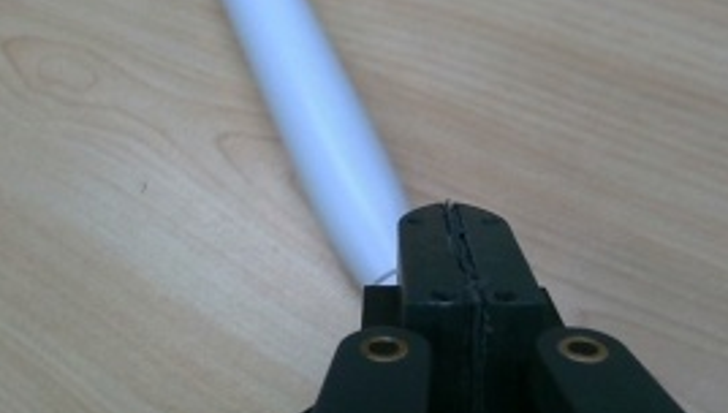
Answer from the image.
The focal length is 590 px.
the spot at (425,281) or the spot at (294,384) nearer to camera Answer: the spot at (425,281)
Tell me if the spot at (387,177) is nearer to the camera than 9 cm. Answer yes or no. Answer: no
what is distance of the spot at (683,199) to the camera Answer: about 15.5 cm
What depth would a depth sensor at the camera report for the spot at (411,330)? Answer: about 7.6 cm
